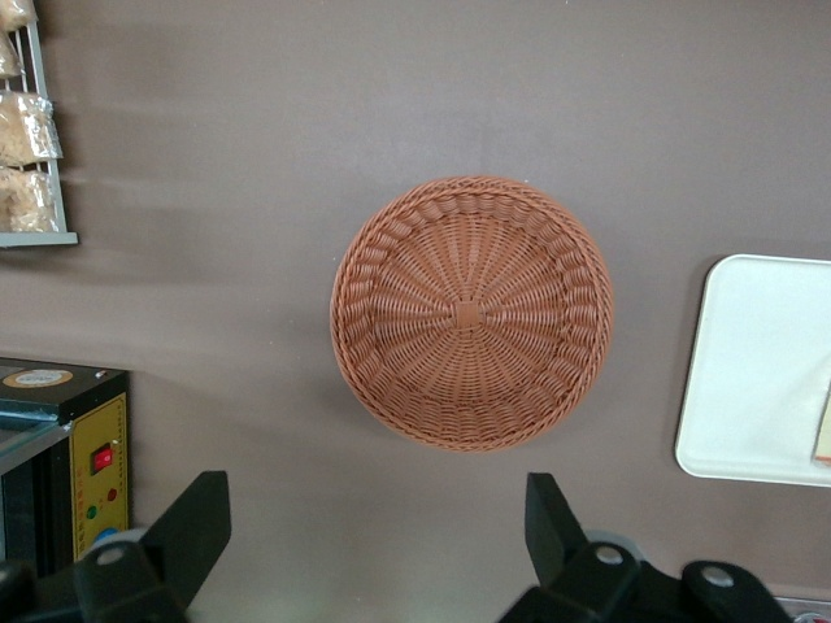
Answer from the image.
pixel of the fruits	Not in view
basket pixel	(469, 312)
